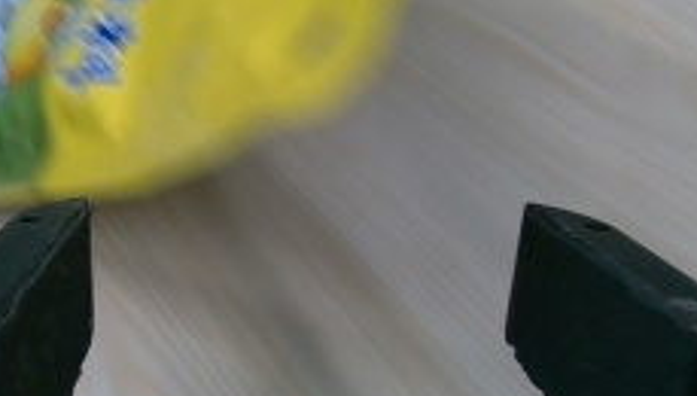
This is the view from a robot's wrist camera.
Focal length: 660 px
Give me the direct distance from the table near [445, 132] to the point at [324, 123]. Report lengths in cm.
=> 3.8 centimeters.
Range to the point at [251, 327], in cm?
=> 17.7 centimeters.
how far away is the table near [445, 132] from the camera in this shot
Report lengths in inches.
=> 8.2 inches.
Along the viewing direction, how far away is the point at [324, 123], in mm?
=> 215 millimeters.
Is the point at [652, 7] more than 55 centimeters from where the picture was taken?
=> No.
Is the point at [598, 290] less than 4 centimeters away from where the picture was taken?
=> No.
